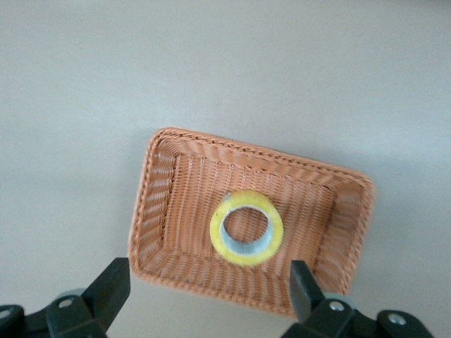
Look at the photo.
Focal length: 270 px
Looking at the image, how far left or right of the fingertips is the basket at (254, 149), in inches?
1.9 in right
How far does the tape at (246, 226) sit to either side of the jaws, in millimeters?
43 mm right
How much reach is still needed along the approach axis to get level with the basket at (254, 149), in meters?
Around 0.241 m
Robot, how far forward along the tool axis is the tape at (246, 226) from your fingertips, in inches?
Around 11.9 in
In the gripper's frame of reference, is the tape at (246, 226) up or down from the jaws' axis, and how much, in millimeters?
58 mm down
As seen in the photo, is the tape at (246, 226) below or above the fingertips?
Above
